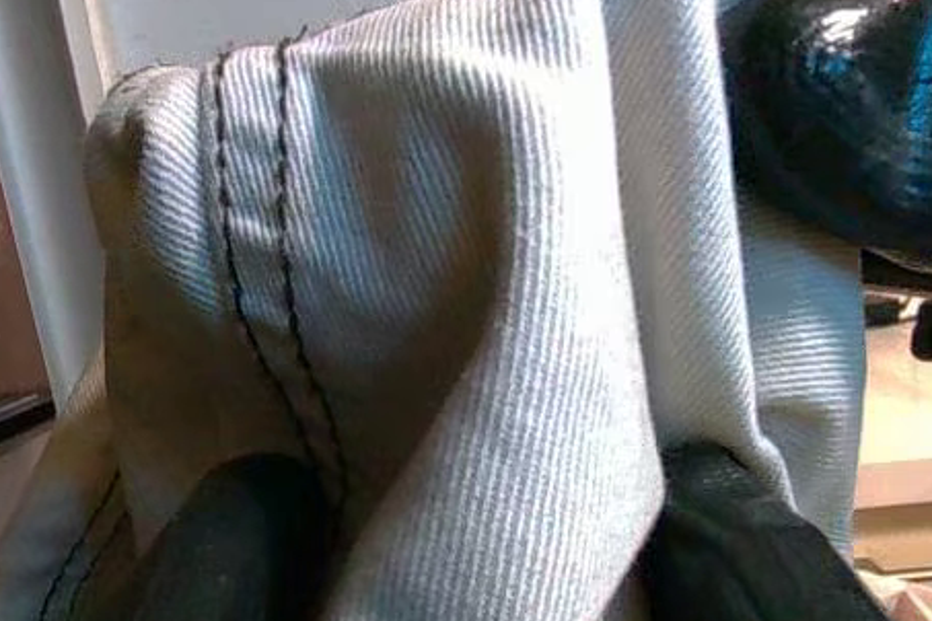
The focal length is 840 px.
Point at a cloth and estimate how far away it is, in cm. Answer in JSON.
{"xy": [437, 247], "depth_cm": 7.5}
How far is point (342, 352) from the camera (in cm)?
8.2
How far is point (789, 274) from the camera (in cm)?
8.8
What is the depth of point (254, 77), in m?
0.080
